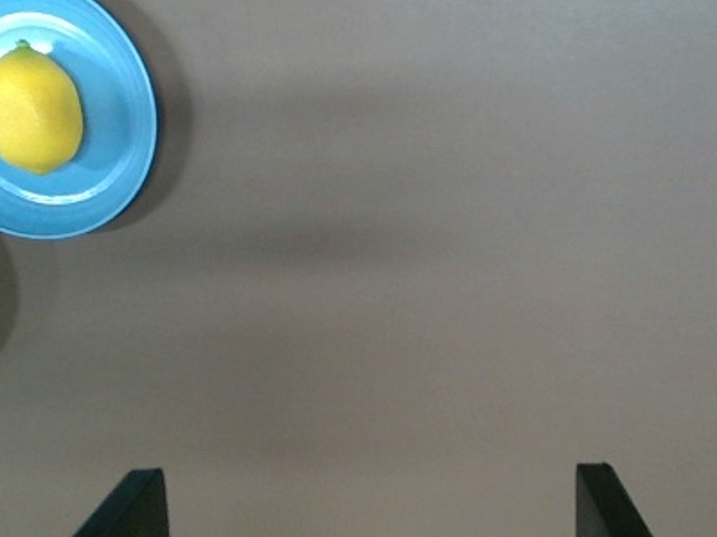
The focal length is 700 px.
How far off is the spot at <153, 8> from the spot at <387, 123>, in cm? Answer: 18.9 cm
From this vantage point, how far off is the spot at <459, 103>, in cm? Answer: 49.8 cm
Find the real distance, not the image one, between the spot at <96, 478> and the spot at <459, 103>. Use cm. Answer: 46.6 cm
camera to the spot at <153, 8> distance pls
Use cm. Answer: 50.8 cm
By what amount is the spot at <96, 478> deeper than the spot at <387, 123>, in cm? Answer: 15.0 cm
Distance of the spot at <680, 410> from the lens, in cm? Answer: 55.6 cm
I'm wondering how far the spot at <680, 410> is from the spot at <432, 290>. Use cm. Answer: 22.8 cm
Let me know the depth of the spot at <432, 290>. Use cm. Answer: 55.1 cm
